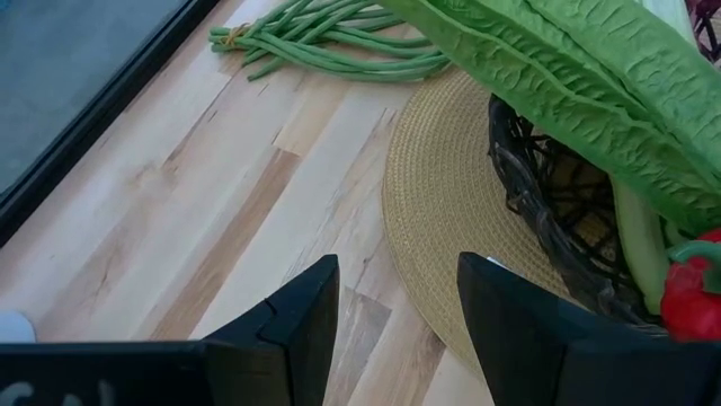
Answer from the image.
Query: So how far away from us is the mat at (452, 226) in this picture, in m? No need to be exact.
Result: It's 0.29m away.
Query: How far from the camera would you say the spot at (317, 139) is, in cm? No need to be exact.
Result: I'd estimate 34cm.
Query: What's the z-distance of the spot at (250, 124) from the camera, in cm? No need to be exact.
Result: 36cm, roughly.
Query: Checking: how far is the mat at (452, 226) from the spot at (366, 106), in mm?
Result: Estimated: 144mm.
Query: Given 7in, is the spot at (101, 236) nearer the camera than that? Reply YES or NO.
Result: NO
